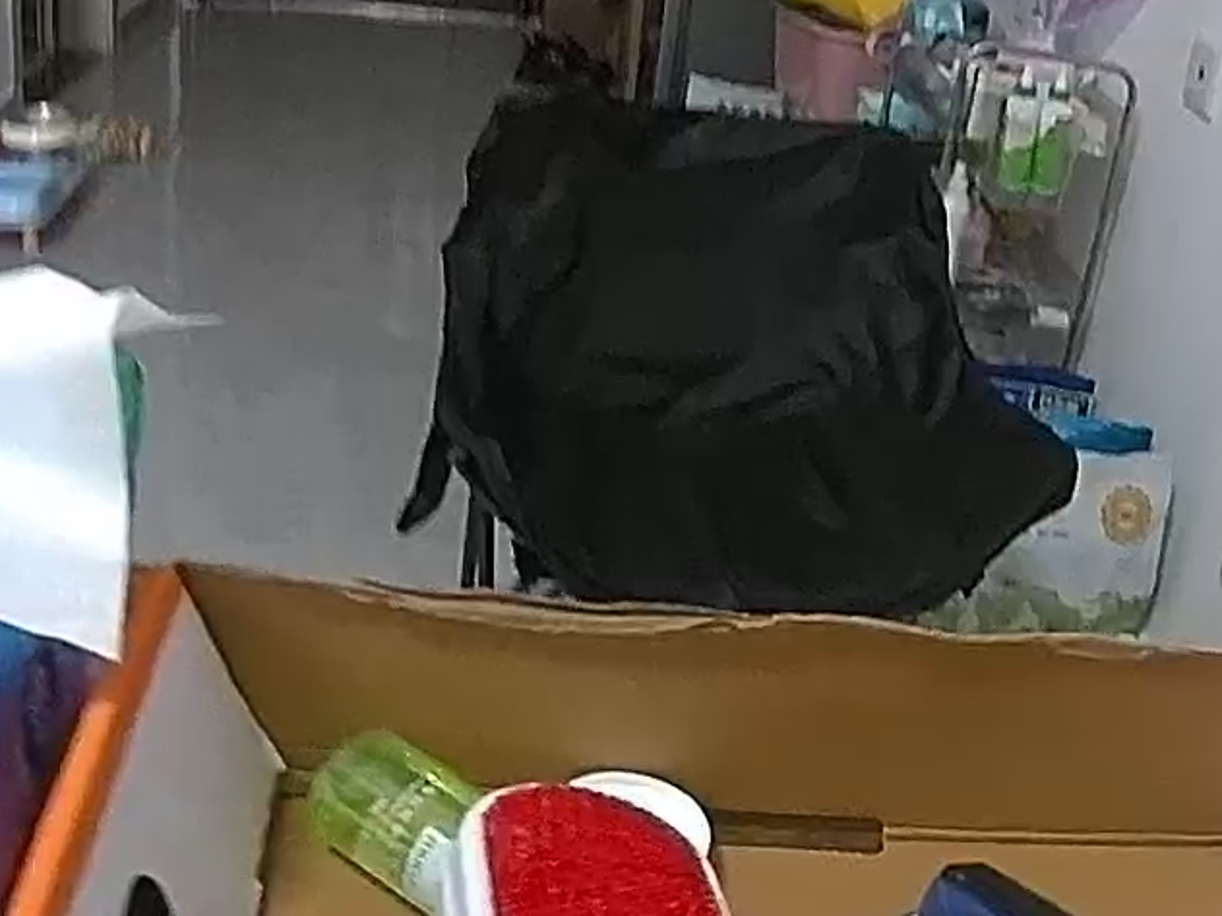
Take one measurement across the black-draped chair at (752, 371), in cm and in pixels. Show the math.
Physical size ≈ 57.7 cm
Edges: (443, 288), (1074, 459)
Apparent size = √((1074 - 443)² + (459 - 288)²) = 654 px
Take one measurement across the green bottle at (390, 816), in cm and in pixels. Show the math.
Physical size ≈ 3.4 cm
Edges: (357, 871), (429, 754)
Apparent size = √((429 - 357)² + (871 - 754)²) = 137 px
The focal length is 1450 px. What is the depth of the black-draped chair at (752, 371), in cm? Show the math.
Depth = focal length × physical size / apparent size = 1450 × 57.7 / 654 = 127.9 cm
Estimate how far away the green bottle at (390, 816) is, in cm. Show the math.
Depth = focal length × physical size / apparent size = 1450 × 3.4 / 137 = 36.0 cm
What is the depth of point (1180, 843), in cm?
38.4
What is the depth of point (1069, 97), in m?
1.705
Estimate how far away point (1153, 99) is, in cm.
170.7
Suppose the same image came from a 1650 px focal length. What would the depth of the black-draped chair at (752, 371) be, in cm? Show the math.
Depth = focal length × physical size / apparent size = 1650 × 57.7 / 654 = 145.6 cm
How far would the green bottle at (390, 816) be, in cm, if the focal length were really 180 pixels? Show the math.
Depth = focal length × physical size / apparent size = 180 × 3.4 / 137 = 4.5 cm
